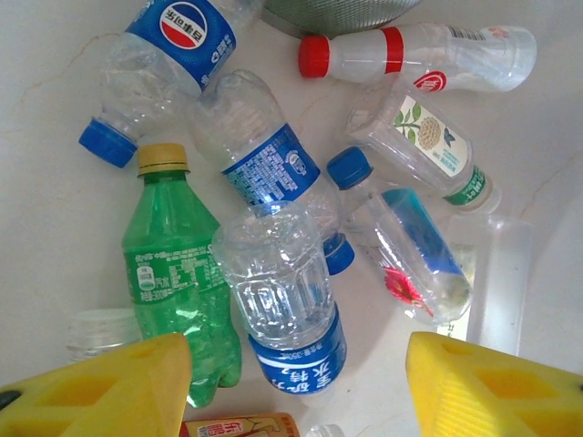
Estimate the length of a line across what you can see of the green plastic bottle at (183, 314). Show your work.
Physical span ≈ 16.1 cm
Edge pixels: (154, 145), (200, 407)
Span in pixels = √((200 - 154)² + (407 - 145)²) = 266 px
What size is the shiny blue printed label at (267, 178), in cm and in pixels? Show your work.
Physical span ≈ 5.0 cm
Edge pixels: (244, 196), (304, 151)
Span in pixels = √((304 - 244)² + (196 - 151)²) = 75 px
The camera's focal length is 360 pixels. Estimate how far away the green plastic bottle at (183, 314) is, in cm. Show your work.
Depth = focal length × physical span / span in pixels = 360 × 16.1 / 266 = 21.8 cm
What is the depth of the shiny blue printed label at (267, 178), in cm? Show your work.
Depth = focal length × physical span / span in pixels = 360 × 5.0 / 75 = 24.0 cm
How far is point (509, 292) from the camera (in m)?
0.30
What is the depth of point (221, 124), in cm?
22.2
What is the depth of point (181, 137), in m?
0.26
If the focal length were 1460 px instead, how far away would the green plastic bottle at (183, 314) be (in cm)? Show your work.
Depth = focal length × physical span / span in pixels = 1460 × 16.1 / 266 = 88.4 cm
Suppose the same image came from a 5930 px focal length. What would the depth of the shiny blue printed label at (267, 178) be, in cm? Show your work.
Depth = focal length × physical span / span in pixels = 5930 × 5.0 / 75 = 395.3 cm
